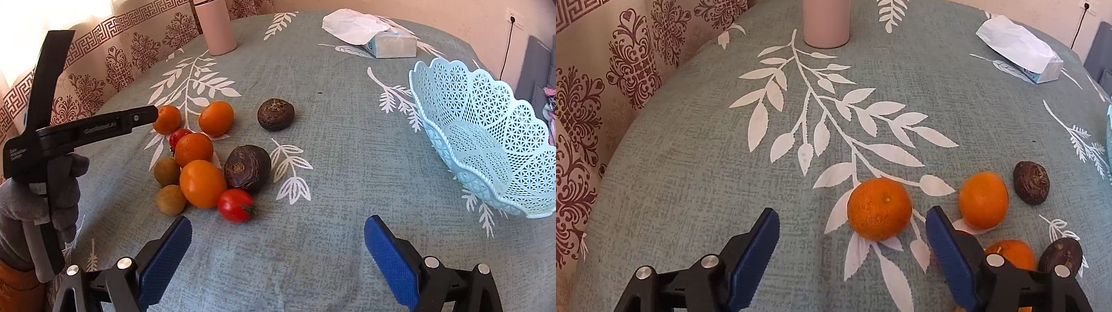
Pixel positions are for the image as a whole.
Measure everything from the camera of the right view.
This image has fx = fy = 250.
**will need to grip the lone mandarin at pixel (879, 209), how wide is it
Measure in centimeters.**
3.9cm

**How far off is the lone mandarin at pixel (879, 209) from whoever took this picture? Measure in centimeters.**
13.7cm

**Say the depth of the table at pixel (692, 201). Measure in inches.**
5.9in

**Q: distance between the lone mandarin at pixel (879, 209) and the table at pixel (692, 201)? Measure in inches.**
5.1in

